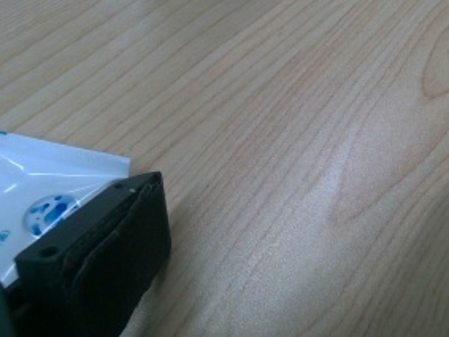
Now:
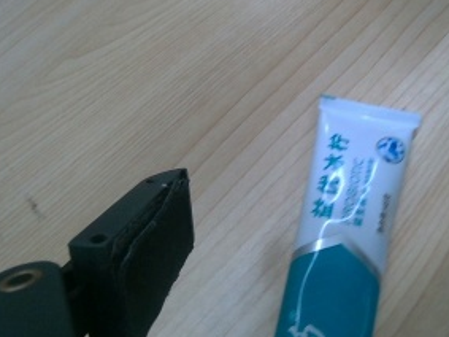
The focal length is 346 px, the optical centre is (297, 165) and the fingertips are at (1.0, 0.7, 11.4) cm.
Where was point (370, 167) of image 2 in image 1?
out of view
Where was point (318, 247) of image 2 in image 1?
out of view
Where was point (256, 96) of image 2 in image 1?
out of view
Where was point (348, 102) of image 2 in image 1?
[25, 139]
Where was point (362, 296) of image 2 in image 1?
out of view
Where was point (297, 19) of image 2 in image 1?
[22, 27]
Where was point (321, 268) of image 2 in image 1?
out of view
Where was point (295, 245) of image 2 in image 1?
out of view
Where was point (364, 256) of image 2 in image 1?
out of view
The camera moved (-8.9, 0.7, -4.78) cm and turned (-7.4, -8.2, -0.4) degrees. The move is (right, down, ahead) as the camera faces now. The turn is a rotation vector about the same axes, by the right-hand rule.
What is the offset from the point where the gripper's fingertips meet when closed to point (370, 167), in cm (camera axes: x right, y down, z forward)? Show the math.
Same point in image 1: out of view, so can't triangulate
Estimated depth ≈ 14.1 cm
Right of the camera = (x - centre x) × depth / focal length = (370 - 297) × 14.1 / 346 = 3.0 cm
Down from the camera = (y - centre y) × depth / focal length = (167 - 165) × 14.1 / 346 = 0.1 cm
From the fingertips = (right, down, depth) - fingertips = (3.0, 0.1, 14.1) - (1.0, 0.7, 11.4) = (2.0, -0.6, 2.7) cm
Between the fingers? no
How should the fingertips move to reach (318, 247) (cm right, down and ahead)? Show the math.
Same point in image 1: out of view, so can't triangulate
Estimated depth ≈ 13.0 cm
Right of the camera = (x - centre x) × depth / focal length = (318 - 297) × 13.0 / 346 = 0.8 cm
Down from the camera = (y - centre y) × depth / focal length = (247 - 165) × 13.0 / 346 = 3.1 cm
From the fingertips = (right, down, depth) - fingertips = (0.8, 3.1, 13.0) - (1.0, 0.7, 11.4) = (-0.2, 2.4, 1.6) cm
Between the fingers? no
